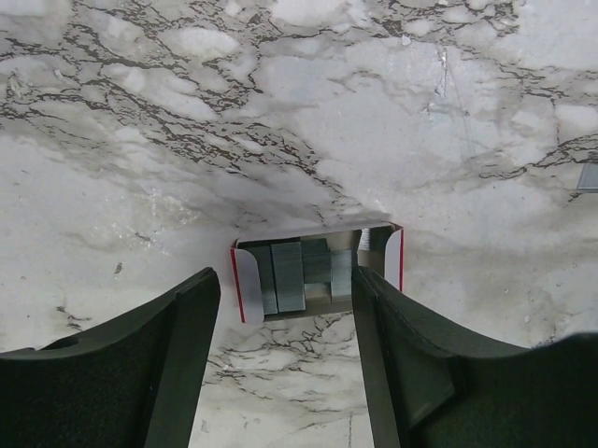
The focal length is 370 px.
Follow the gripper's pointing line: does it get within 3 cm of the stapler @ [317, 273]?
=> Yes.
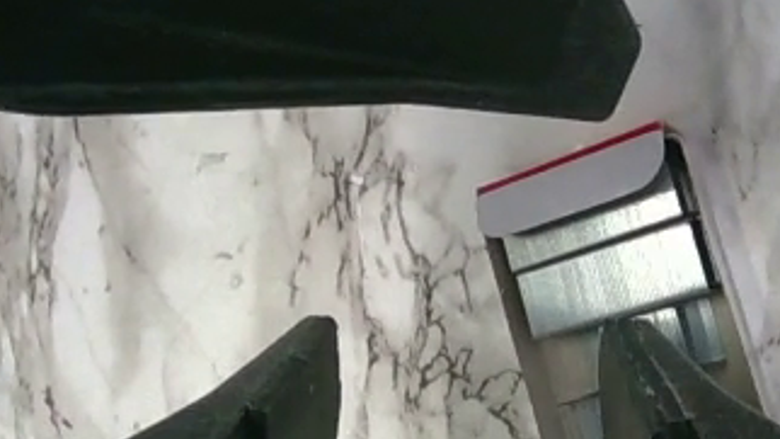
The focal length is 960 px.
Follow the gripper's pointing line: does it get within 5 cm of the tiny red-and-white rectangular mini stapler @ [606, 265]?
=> Yes.
